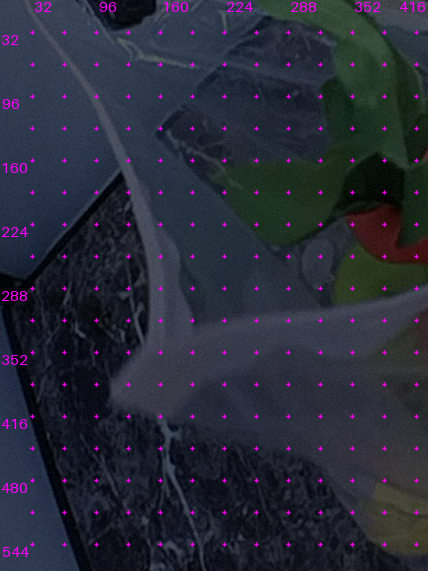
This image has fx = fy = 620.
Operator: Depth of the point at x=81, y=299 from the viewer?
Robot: Roughly 647mm from the viewpoint.
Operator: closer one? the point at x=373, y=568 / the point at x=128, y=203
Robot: Closer: the point at x=373, y=568
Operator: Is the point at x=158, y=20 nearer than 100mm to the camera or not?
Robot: no
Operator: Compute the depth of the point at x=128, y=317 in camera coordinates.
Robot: It's 594mm away.
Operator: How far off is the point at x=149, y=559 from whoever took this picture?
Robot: Roughly 494mm from the viewpoint.
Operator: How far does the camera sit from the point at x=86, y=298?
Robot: Its depth is about 641mm.
